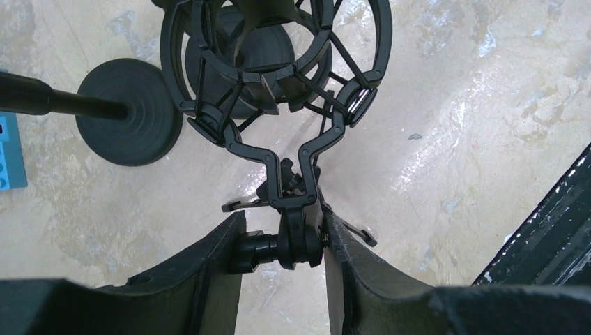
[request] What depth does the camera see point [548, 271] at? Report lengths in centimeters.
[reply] 30.0 centimeters.
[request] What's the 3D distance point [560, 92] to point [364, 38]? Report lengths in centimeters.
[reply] 19.8 centimeters.
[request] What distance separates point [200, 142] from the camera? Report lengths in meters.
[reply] 0.314 meters.
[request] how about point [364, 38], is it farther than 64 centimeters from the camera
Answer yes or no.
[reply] No.
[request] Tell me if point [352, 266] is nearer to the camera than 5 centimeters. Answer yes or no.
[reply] No.
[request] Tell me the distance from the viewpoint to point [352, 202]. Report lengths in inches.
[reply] 12.2 inches.
